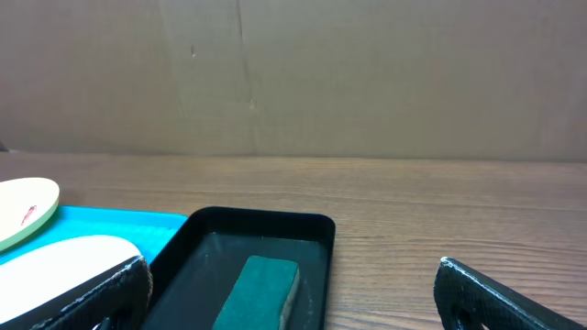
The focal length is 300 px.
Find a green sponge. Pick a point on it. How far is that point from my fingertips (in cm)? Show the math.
Where the fingertips would meet: at (290, 273), depth ~ 9.5 cm
Green sponge: at (258, 305), depth ~ 26.7 cm
Ahead = object depth - fingertip depth = 26.7 - 9.5 = 17.2 cm
Right of the fingertips ~ -2.9 cm
Down from the fingertips ~ 9.3 cm
Straight-line distance = sqrt(ahead**2 + right**2 + down**2) = sqrt(17.2**2 + (-2.9)**2 + 9.3**2) = 19.8 cm
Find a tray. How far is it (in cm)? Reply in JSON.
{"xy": [225, 234], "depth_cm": 40.3}
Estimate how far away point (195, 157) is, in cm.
67.1
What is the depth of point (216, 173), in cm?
58.7
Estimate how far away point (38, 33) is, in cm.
62.4
